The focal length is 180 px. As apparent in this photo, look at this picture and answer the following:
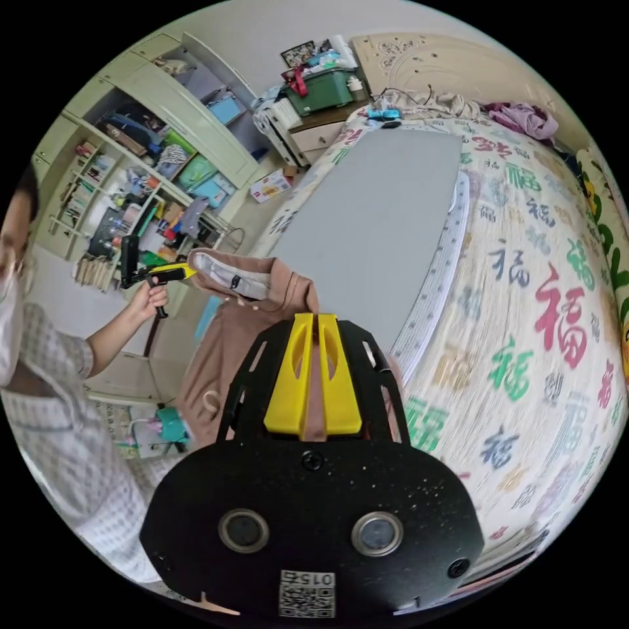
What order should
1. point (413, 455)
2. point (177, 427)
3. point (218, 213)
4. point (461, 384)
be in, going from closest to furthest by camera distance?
point (413, 455) < point (461, 384) < point (177, 427) < point (218, 213)

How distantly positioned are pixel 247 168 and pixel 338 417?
321.5cm

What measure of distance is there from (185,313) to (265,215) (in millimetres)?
1711

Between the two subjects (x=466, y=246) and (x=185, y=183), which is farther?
(x=185, y=183)

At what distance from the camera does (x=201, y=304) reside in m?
2.054

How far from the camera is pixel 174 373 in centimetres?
201.0

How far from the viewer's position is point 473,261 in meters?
0.326

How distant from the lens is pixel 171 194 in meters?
1.515

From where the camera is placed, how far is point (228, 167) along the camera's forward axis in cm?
184.9

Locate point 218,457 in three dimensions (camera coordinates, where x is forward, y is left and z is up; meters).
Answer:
(0.044, 0.030, -0.043)

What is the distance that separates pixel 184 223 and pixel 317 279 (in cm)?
185.6

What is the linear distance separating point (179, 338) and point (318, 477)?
2795 millimetres

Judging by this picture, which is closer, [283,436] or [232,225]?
[283,436]

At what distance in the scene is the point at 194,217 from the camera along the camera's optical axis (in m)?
1.443

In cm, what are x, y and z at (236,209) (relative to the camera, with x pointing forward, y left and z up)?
(231.6, 117.1, 166.0)

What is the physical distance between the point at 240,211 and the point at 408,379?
9.508 ft

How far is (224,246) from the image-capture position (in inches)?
86.46

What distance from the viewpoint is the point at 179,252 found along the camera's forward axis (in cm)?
227.9

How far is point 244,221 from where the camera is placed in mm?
2166

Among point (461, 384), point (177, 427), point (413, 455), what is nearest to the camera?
point (413, 455)

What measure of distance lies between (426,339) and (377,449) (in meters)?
0.372

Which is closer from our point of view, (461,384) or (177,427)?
(461,384)

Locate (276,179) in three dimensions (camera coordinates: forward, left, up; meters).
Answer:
(1.788, 0.445, 1.684)
